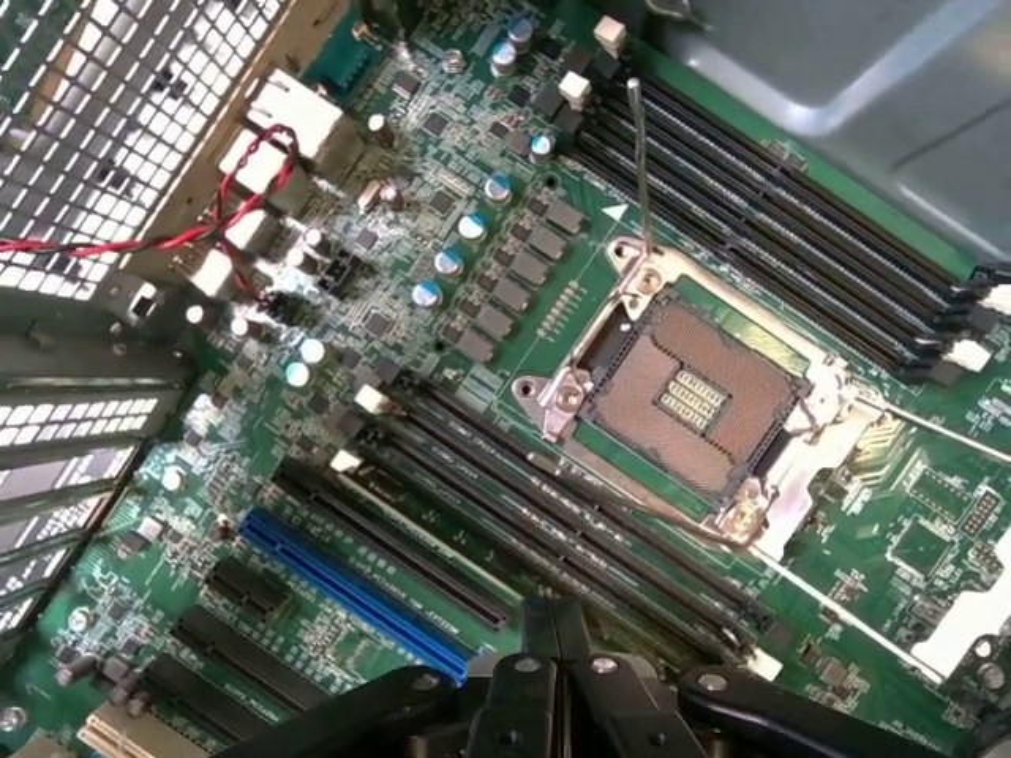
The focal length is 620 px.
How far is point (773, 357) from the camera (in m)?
0.207
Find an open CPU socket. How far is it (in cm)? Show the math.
Pixel: (692, 389)
Edges: (616, 346), (764, 451)
Size in the image = sqrt((764 - 616)**2 + (451 - 346)**2) = 181 px
Physical size ~ 6.0 cm
Depth = focal length * physical size / size in the image = 620 * 6.0 / 181 = 20.6 cm
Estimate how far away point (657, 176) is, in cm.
20.5
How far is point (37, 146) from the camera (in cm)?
13.0
